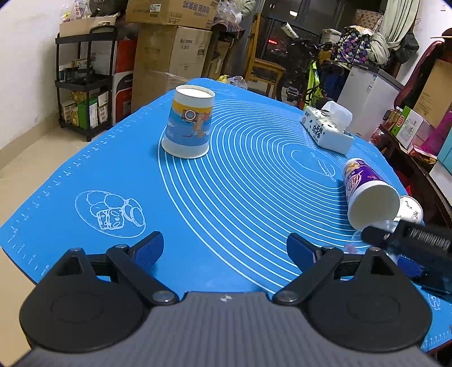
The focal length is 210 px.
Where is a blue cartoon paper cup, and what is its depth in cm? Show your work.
Pixel: (187, 133)
Endpoints: (168, 116), (210, 127)
Span in the image = √((210 - 168)² + (127 - 116)²) = 43 px
True span ≈ 5.6 cm
Distance = focal length · true span / span in the image = 210 · 5.6 / 43 = 27.3 cm
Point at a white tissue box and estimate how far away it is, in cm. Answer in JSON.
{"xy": [316, 121], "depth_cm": 44.6}
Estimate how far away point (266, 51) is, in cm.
261.6
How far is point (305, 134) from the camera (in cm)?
46.3
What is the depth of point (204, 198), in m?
0.230
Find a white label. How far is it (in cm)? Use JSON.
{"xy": [157, 9], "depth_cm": 63.7}
